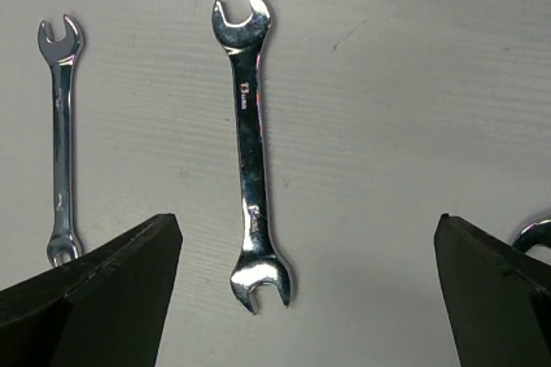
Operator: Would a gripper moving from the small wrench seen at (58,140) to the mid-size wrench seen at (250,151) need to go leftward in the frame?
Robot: no
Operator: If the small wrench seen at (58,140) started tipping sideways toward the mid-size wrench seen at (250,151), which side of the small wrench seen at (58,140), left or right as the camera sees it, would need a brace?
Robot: right
